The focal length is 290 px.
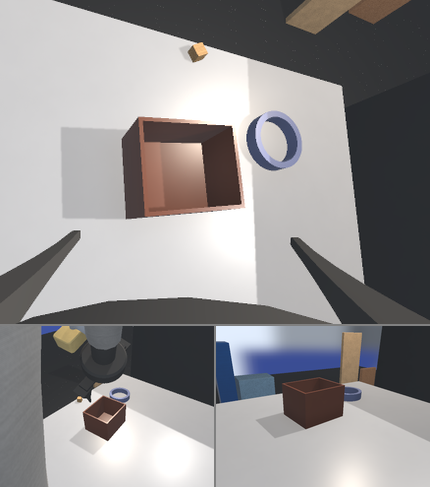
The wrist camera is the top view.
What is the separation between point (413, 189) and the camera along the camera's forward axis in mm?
621

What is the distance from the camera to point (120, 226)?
353 mm

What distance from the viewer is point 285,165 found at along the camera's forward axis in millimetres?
479

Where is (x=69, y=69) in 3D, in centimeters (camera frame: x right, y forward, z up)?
(-19.0, 36.0, 12.0)

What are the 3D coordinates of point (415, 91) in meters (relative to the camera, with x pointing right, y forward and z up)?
(0.405, 0.638, 0.144)

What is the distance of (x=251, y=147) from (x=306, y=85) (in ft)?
0.669

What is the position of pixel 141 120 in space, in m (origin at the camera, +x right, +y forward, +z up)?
(-0.079, 0.304, 0.044)

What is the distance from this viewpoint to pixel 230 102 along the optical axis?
1.578 ft

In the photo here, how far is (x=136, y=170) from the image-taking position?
0.310 meters

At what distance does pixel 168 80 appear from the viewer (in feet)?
1.413

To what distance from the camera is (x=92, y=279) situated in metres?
0.325

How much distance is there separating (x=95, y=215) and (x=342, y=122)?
19.80 inches

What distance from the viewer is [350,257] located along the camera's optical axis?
544mm

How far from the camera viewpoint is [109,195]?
0.354m
